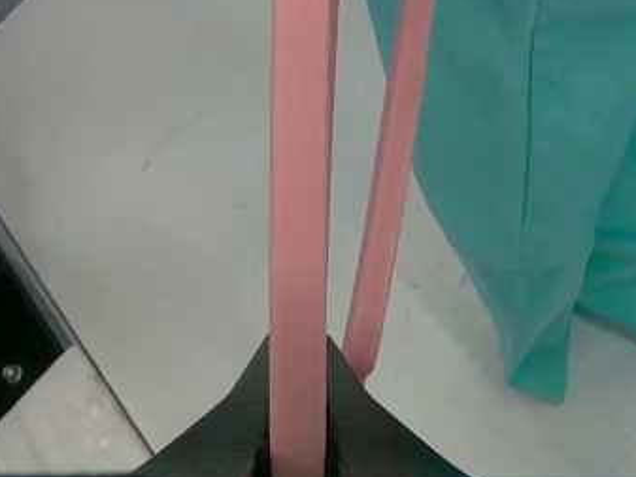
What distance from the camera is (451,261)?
1.440 ft

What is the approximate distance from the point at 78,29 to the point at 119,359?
0.313m

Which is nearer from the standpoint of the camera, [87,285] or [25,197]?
[87,285]

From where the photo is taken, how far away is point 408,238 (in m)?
0.454

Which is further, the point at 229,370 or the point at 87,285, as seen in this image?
the point at 87,285

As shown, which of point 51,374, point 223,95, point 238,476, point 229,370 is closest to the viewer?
point 238,476

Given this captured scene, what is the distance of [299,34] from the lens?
0.091 metres

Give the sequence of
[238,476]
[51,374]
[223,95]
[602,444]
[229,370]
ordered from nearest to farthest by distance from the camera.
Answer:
[238,476], [602,444], [229,370], [51,374], [223,95]

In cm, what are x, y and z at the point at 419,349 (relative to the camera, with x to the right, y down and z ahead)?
(5.8, 6.4, 42.5)

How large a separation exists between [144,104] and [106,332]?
18.5cm

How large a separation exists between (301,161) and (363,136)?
409 millimetres

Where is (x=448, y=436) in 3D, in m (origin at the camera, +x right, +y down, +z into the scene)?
(0.070, 0.107, 0.401)

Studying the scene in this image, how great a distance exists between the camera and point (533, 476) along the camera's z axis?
0.378 meters

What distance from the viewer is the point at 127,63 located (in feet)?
1.988

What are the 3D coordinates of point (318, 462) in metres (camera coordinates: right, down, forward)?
(0.000, 0.028, 0.091)

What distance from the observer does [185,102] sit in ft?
1.855

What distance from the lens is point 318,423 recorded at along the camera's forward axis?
0.091 m

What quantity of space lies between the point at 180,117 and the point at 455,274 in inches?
9.87

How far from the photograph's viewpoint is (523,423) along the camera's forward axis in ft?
1.280

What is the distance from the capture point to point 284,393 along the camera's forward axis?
0.300 feet

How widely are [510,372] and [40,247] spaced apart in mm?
364

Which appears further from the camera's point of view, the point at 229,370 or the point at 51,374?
the point at 51,374

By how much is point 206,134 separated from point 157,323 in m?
0.144
